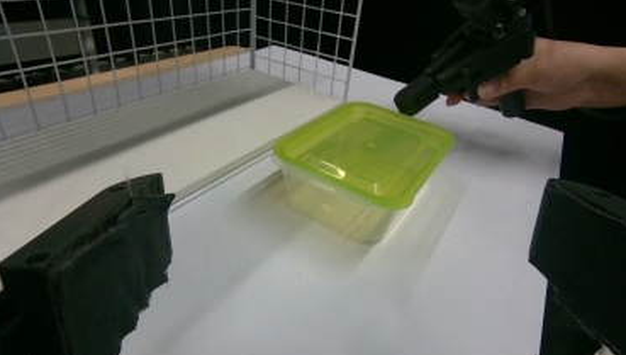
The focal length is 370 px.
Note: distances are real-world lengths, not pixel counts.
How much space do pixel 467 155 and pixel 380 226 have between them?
19.9cm

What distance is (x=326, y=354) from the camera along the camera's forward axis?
0.648 ft

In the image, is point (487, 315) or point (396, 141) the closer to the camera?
point (487, 315)

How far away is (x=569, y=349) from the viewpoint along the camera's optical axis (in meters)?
0.21

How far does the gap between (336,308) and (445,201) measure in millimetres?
163

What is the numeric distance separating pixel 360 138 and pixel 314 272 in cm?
14.9

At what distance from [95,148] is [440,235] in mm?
295

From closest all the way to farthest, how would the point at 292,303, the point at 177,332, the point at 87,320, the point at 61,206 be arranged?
the point at 87,320, the point at 177,332, the point at 292,303, the point at 61,206

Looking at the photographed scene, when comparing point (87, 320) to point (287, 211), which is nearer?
point (87, 320)

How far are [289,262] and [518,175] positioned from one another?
0.28 metres

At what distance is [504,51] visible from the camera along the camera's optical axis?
323 millimetres

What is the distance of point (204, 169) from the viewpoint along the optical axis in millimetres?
307

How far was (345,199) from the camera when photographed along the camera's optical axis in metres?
0.27

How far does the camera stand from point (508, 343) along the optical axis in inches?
8.46

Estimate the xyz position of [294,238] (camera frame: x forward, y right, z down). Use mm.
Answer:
(270, -14, 45)

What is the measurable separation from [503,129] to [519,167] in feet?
0.33

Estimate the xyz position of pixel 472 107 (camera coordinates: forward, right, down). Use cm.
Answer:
(54.3, 23.7, -10.3)

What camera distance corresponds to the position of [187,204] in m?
0.29

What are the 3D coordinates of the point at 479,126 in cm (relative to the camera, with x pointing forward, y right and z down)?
(48.9, 22.2, -6.8)

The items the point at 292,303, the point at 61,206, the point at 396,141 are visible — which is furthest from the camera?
the point at 396,141

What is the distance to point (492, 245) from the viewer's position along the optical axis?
28.8 centimetres

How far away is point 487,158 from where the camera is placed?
0.41 metres

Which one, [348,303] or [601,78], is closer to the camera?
[348,303]
